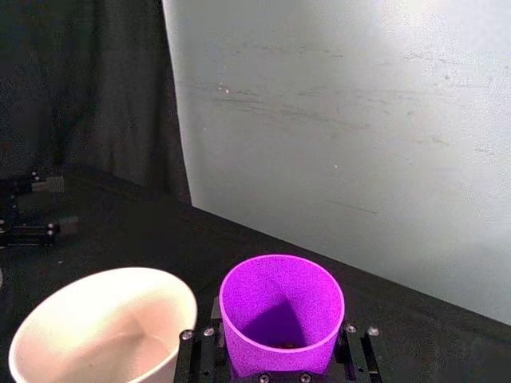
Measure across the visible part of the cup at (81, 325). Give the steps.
True size ≈ 13.4 cm
Endpoints: (21, 325), (194, 325)
Size in the image = 194 - 21 = 173 px
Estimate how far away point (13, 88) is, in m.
0.723
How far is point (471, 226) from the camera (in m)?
0.614
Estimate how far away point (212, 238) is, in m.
0.507
